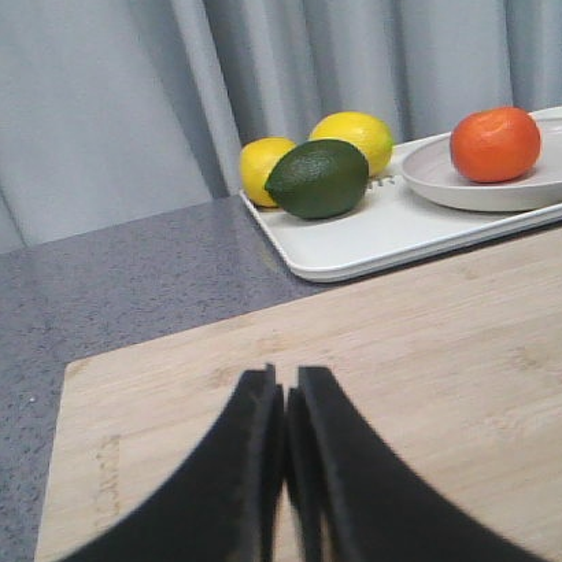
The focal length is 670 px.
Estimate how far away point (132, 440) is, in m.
0.294
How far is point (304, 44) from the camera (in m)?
0.721
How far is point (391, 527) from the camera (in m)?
0.069
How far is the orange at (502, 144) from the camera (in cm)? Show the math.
Physical span ≈ 6.8 cm
Edges: (452, 154), (539, 137)
Span in the image = √((539 - 452)² + (154 - 137)²) = 89 px
Depth = focal length · physical span / span in the image = 670 · 6.8 / 89 = 51.2 cm
